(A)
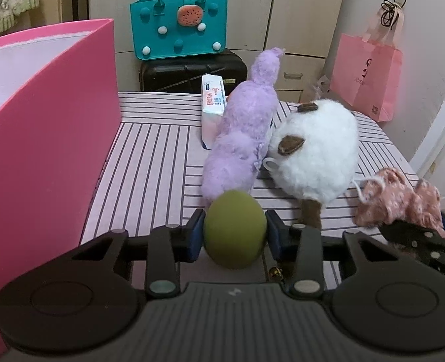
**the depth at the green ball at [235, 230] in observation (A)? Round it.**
13 centimetres

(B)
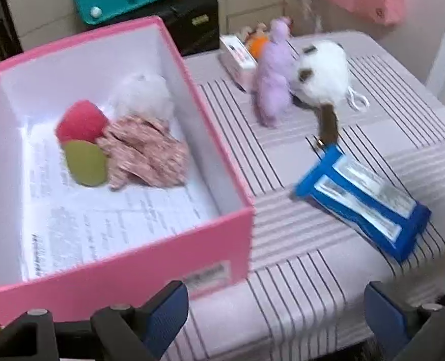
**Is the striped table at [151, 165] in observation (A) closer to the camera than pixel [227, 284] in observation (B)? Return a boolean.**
true

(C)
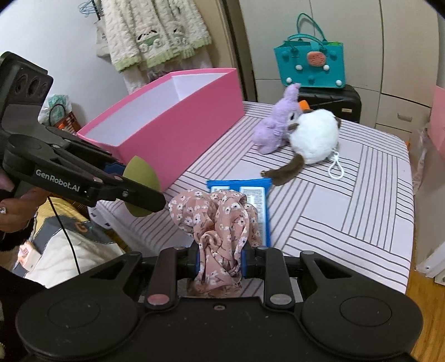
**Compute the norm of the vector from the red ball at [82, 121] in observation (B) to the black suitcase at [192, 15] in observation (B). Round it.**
68 centimetres

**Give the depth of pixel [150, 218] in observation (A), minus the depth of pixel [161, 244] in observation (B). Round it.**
-5 centimetres

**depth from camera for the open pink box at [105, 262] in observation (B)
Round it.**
22 centimetres

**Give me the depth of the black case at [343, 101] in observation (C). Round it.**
70 centimetres

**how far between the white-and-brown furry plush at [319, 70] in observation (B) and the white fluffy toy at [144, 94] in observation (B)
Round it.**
20 centimetres

